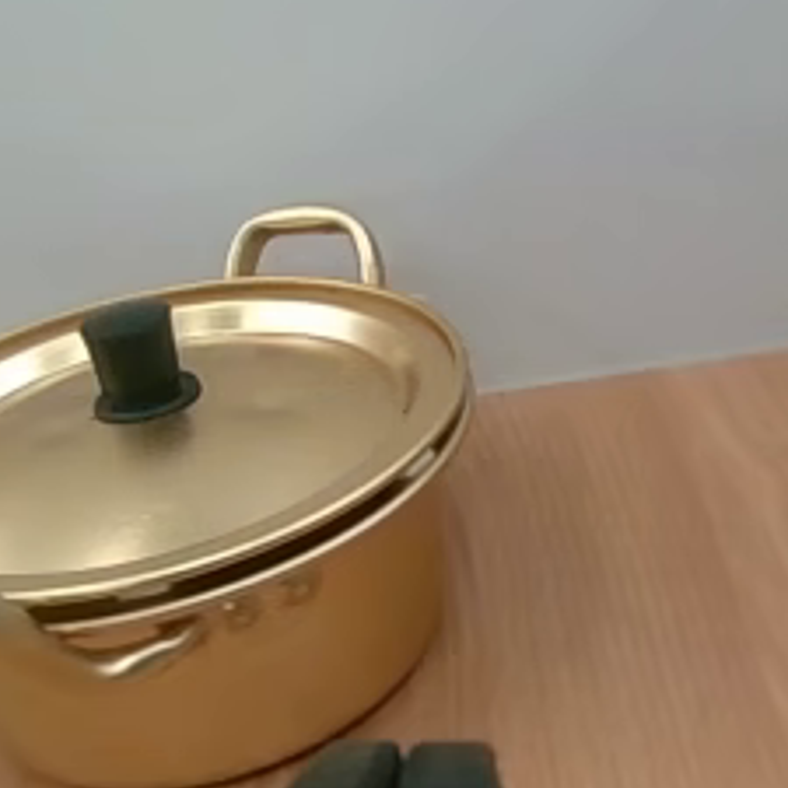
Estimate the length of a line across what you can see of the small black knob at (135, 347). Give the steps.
Real span ≈ 3.0 cm
Opposite edges: (124, 302), (153, 417)
Span in pixels = √((153 - 124)² + (417 - 302)²) = 119 px
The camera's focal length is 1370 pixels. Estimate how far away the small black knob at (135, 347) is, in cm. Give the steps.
Depth = focal length × real span / span in pixels = 1370 × 3.0 / 119 = 34.5 cm
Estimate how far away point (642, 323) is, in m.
0.497
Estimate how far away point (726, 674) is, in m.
0.350
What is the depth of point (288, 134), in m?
0.451
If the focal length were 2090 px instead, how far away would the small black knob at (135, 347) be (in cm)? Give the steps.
Depth = focal length × real span / span in pixels = 2090 × 3.0 / 119 = 52.7 cm
